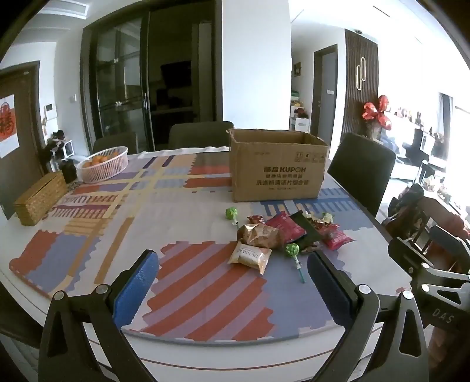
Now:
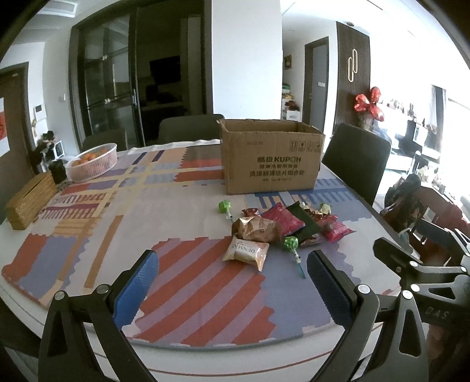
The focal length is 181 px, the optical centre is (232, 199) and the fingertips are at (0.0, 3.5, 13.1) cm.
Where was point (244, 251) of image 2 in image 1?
[248, 255]
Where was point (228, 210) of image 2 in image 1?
[235, 217]
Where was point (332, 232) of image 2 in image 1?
[332, 240]
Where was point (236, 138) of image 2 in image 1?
[244, 148]
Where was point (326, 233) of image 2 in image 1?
[327, 241]
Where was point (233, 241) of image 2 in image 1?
[237, 246]
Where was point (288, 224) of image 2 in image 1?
[290, 231]
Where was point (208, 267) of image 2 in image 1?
[214, 270]
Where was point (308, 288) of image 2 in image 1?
[306, 292]
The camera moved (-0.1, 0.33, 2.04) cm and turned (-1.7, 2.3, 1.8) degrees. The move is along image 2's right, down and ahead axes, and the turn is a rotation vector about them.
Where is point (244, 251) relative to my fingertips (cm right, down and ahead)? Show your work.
Same point in image 1: (248, 255)
Lens distortion: small
Corrected for the turn = (248, 255) rotated by (1.7, -2.3, -1.8) degrees = (242, 249)
Shift in x = 242 - 244 = -2 px, too small to triangulate
Estimated depth ≈ 25.7 cm
Right of the camera = (x - centre x) · depth / focal length = (244 - 232) · 25.7 / 181 = 1.7 cm
Down from the camera = (y - centre y) · depth / focal length = (251 - 199) · 25.7 / 181 = 7.4 cm
From the fingertips = (right, down, depth) - fingertips = (1.7, 7.4, 25.7) - (0.0, 3.5, 13.1) = (1.7, 3.9, 12.6) cm
Between the fingers? no
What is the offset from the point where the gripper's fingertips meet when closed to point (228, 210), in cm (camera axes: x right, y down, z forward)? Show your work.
Same point in image 1: (235, 217)
Lens distortion: small
Corrected for the turn = (235, 217) rotated by (1.7, -2.3, -1.8) degrees = (228, 212)
Shift in y = 212 - 210 = 2 px, too small to triangulate
Estimated depth ≈ 36.0 cm
Right of the camera = (x - centre x) · depth / focal length = (228 - 232) · 36.0 / 181 = -0.8 cm
Down from the camera = (y - centre y) · depth / focal length = (210 - 199) · 36.0 / 181 = 2.2 cm
From the fingertips = (right, down, depth) - fingertips = (-0.8, 2.2, 36.0) - (0.0, 3.5, 13.1) = (-0.8, -1.3, 22.9) cm
Between the fingers? no
